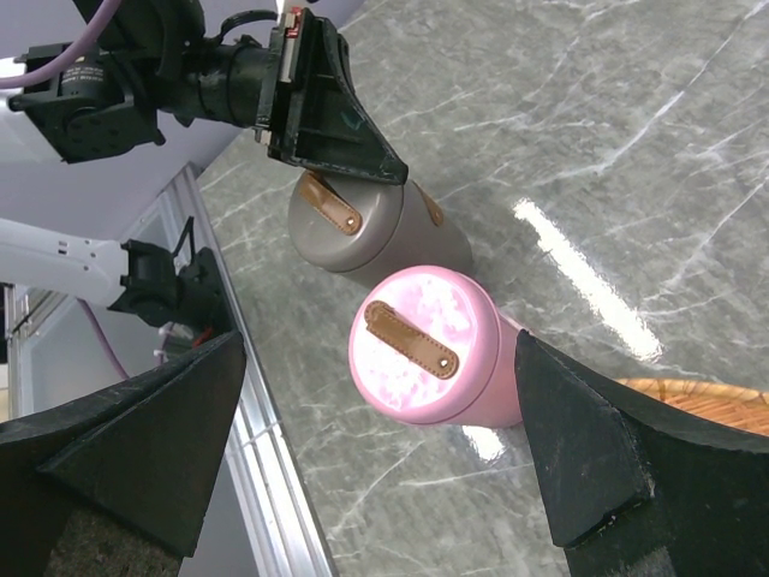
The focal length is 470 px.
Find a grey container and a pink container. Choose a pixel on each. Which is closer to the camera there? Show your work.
Grey container: pixel (361, 222), depth ≈ 35.6 cm
Pink container: pixel (419, 348), depth ≈ 30.2 cm
Compare the depths: 30.2 < 35.6
Closer: pink container
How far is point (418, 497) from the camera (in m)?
0.446
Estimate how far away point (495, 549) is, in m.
0.398
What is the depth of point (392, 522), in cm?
45.2
